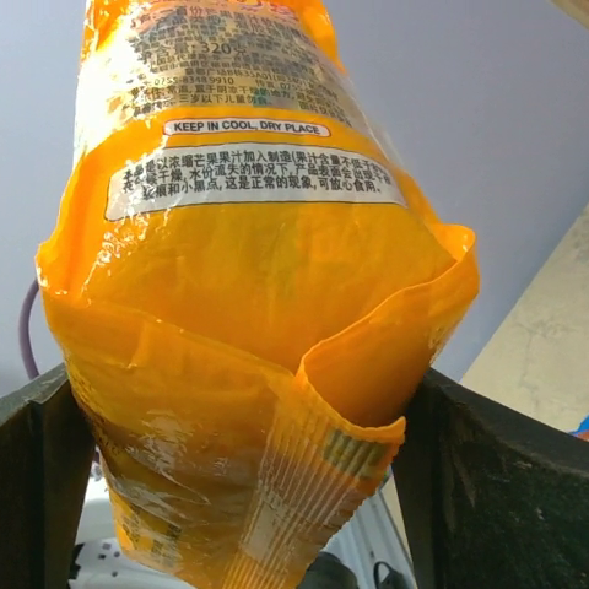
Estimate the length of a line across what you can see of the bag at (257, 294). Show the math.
Actual size: about 7.0 cm
Edges: (43, 294), (474, 294)
Apparent size = 474 - 43 = 431 px
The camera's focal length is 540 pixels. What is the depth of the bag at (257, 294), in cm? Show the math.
Depth = focal length * actual size / apparent size = 540 * 7.0 / 431 = 8.8 cm
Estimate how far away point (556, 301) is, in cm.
59.8
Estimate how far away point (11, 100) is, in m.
0.671
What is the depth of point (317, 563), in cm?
48.4
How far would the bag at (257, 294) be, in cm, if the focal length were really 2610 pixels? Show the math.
Depth = focal length * actual size / apparent size = 2610 * 7.0 / 431 = 42.4 cm
